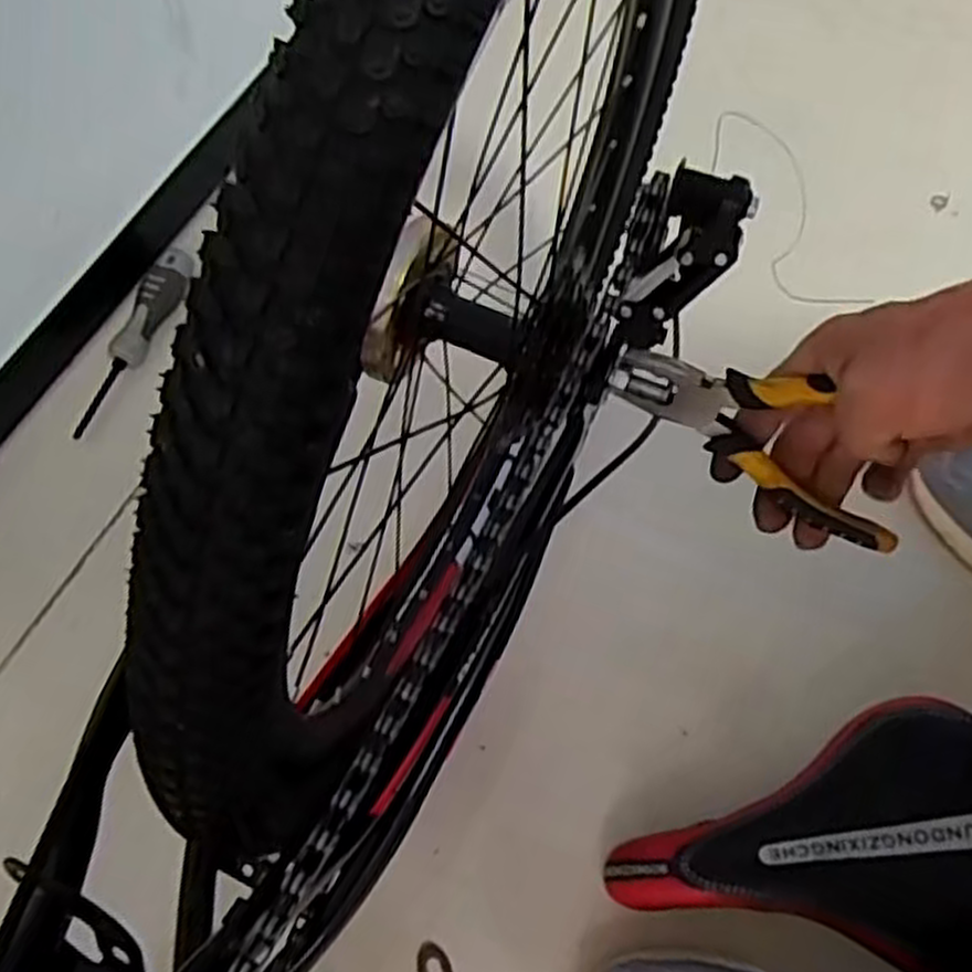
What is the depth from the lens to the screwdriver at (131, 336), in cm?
75.5
